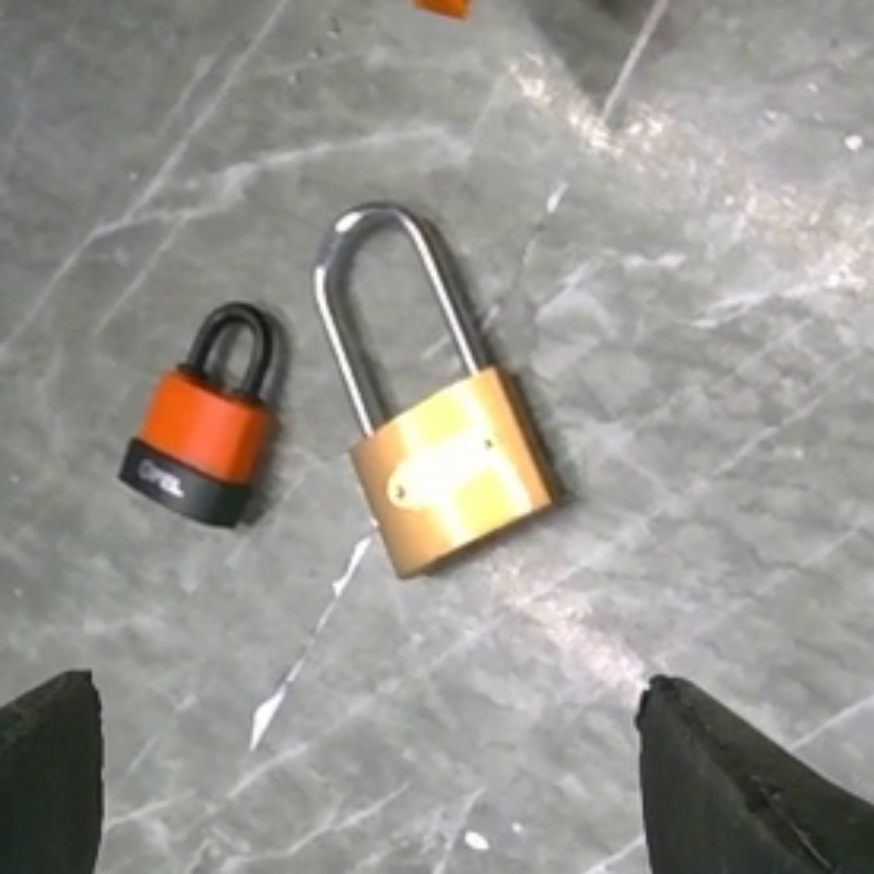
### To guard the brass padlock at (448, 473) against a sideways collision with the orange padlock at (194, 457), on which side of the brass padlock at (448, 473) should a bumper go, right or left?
left

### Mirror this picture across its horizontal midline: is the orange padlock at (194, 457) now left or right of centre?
left

